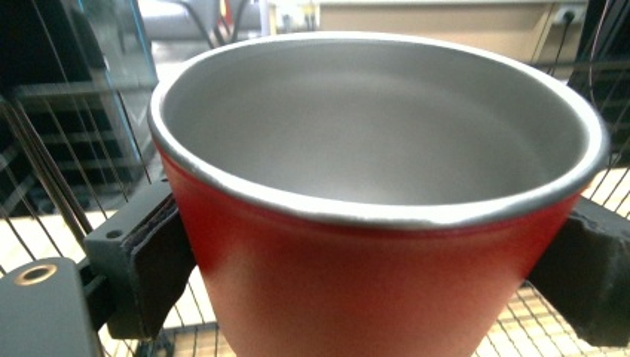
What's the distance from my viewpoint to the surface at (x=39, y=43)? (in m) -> 0.86
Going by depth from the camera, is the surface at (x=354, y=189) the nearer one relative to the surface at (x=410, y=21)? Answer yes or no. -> Yes.
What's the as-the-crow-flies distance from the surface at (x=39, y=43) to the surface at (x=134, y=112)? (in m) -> 0.54
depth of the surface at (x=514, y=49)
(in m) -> 1.48
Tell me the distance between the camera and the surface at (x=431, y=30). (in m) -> 1.37
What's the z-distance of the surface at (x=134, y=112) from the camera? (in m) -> 1.39
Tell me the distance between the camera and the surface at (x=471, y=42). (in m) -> 1.42
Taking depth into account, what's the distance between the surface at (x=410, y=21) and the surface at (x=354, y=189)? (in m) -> 1.42
